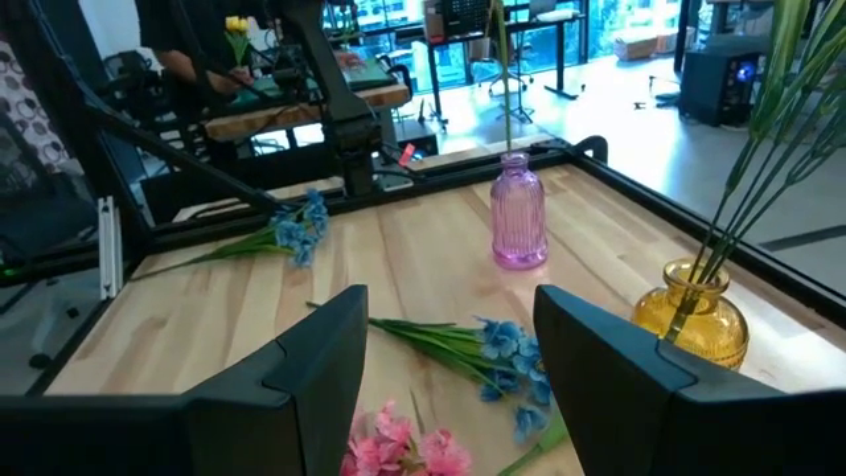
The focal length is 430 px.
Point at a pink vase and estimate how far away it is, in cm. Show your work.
Pixel: (518, 212)
Opposite edges: (516, 152), (520, 268)
Size in pixels = √((520 - 516)² + (268 - 152)²) = 116 px
True size ≈ 13.2 cm
Depth = focal length × true size / size in pixels = 430 × 13.2 / 116 = 48.9 cm
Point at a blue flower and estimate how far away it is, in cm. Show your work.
Pixel: (500, 332)
Opposite edges: (483, 338), (523, 334)
Size in pixels = √((523 - 483)² + (338 - 334)²) = 40 px
True size ≈ 3.2 cm
Depth = focal length × true size / size in pixels = 430 × 3.2 / 40 = 34.4 cm
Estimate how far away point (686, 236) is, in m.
0.505
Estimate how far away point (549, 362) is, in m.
0.097
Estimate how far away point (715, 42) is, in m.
3.050
